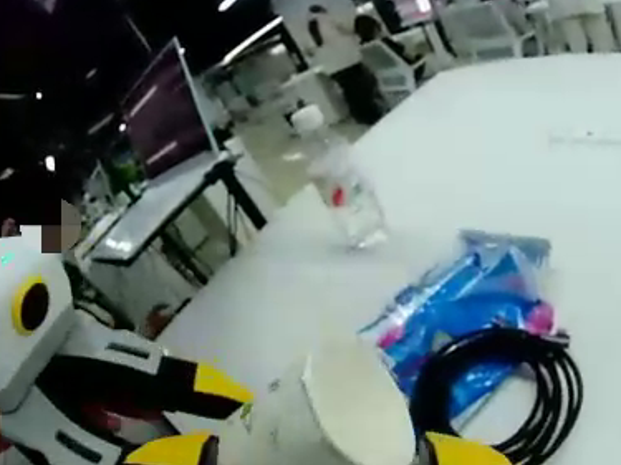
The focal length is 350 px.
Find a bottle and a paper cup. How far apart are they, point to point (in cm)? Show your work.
Bottle: pixel (346, 191), depth ≈ 38.0 cm
Paper cup: pixel (328, 429), depth ≈ 10.9 cm
Difference in the image plane ≈ 14.7 cm
Depth difference = 38.0 - 10.9 = 27.1 cm
Distance = √(difference in the image plane² + depth difference²) = √(14.7² + 27.1²) = 30.8 cm
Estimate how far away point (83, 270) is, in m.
1.50
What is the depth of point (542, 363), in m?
0.19
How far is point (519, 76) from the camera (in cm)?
65.6
